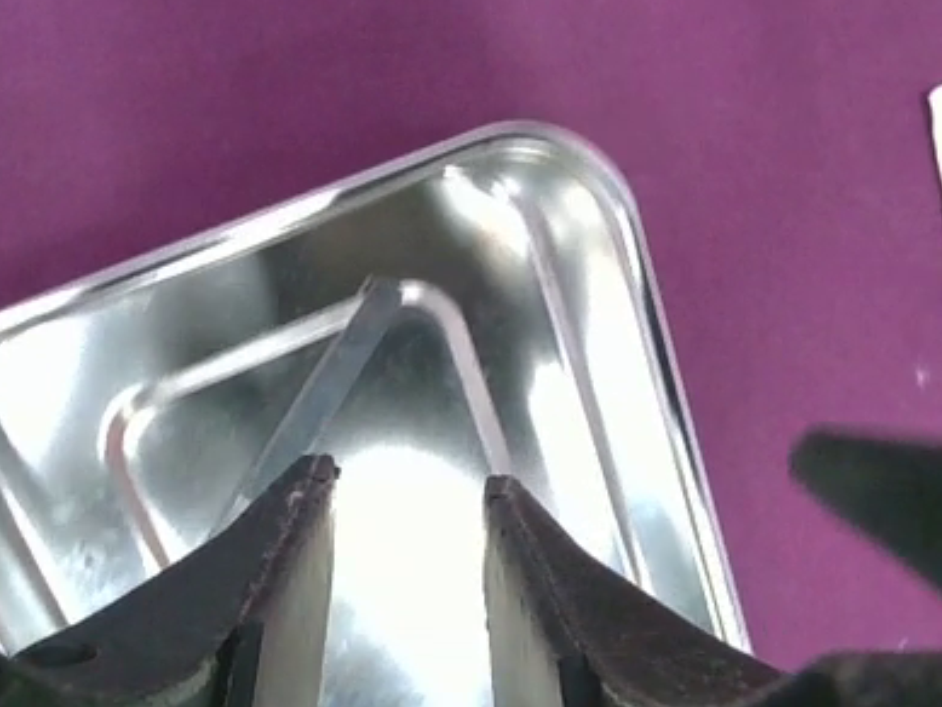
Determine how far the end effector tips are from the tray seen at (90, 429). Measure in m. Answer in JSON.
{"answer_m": 0.105}
